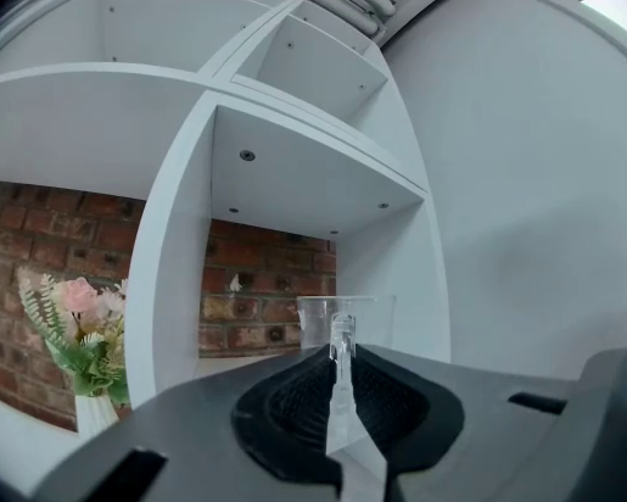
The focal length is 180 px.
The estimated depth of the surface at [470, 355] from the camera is 34.7 cm.
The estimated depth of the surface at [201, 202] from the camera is 18.0 cm.
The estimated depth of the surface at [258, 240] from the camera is 42.2 cm.
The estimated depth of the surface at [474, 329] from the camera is 35.7 cm.
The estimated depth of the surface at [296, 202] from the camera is 25.8 cm.
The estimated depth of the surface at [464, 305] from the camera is 39.5 cm.
